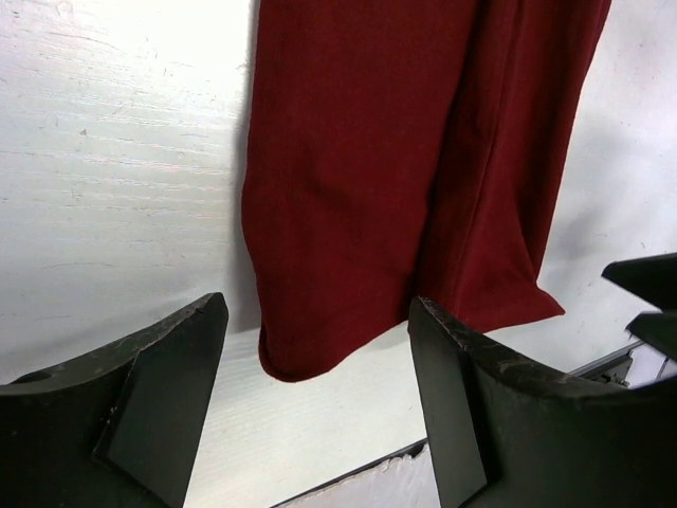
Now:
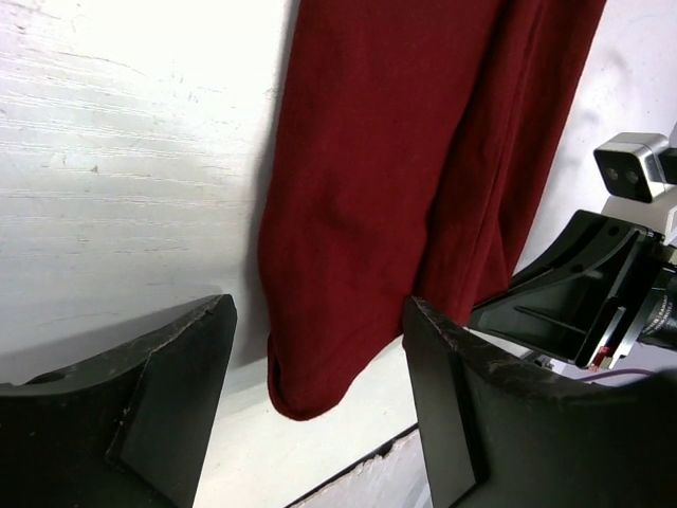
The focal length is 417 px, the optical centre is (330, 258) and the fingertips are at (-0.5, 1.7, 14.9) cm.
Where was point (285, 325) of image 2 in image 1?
[272, 287]
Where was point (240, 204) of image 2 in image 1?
[223, 171]
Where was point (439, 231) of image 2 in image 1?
[439, 207]
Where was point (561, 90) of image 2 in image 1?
[570, 60]
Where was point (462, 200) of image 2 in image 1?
[460, 174]
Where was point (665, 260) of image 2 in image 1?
out of view
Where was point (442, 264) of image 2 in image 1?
[439, 238]
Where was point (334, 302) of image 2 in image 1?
[327, 272]
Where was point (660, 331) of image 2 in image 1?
out of view
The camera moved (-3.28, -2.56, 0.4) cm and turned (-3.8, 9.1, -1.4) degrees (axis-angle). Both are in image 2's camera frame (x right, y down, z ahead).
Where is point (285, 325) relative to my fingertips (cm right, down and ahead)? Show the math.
Match in image 1: (272, 287)
Lens distortion: small
Corrected for the turn = (272, 287) rotated by (3.8, -9.1, 1.4) degrees = (202, 257)
Shift in x = 202 - 285 = -83 px
Pixels from centre = 202 - 330 = -128 px
Depth = (focal length * move right - pixels from centre * move ahead) / shift = (417 * (-3.28) - (-128) * 0.4) / (-83) = (-1367.76 - (-51.2)) / (-83) = -1316.56 / (-83) = 15.9 cm
Right of the camera = (x - centre x) * depth / focal length = (285 - 330) * 15.9 / 417 = -1.7 cm
Down from the camera = (y - centre y) * depth / focal length = (325 - 258) * 15.9 / 417 = 2.6 cm
From the fingertips = (right, down, depth) - fingertips = (-1.7, 2.6, 15.9) - (-0.5, 1.7, 14.9) = (-1.2, 0.9, 1.0) cm
Between the fingers? maybe
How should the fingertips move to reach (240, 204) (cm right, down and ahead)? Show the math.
Match in image 1: (223, 171)
Lens distortion: small
Corrected for the turn = (223, 171) rotated by (3.8, -9.1, 1.4) degrees = (149, 132)
Shift in x = 149 - 240 = -91 px
Pixels from centre = 149 - 330 = -181 px
Depth = (focal length * move right - pixels from centre * move ahead) / shift = (417 * (-3.28) - (-181) * 0.4) / (-91) = (-1367.76 - (-72.4)) / (-91) = -1295.36 / (-91) = 14.2 cm
Right of the camera = (x - centre x) * depth / focal length = (240 - 330) * 14.2 / 417 = -3.1 cm
Down from the camera = (y - centre y) * depth / focal length = (204 - 258) * 14.2 / 417 = -1.8 cm
From the fingertips = (right, down, depth) - fingertips = (-3.1, -1.8, 14.2) - (-0.5, 1.7, 14.9) = (-2.6, -3.5, -0.7) cm
Between the fingers? no
